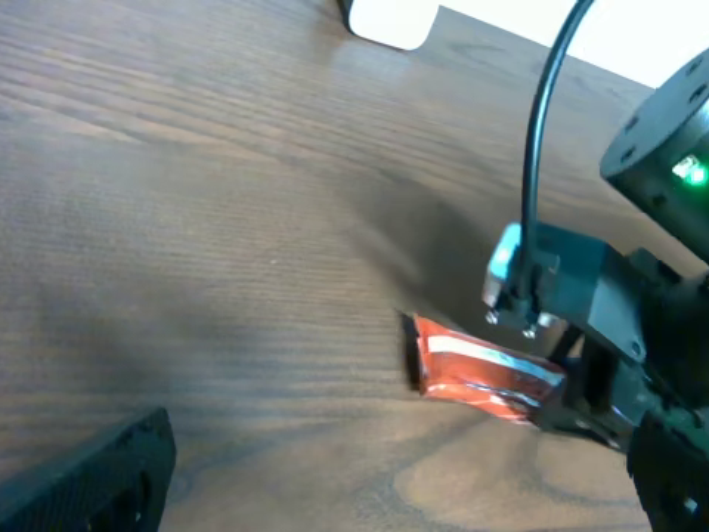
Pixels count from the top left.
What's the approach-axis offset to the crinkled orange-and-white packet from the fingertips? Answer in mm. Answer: 164 mm
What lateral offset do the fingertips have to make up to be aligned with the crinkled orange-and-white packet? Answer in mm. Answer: Right: 48 mm
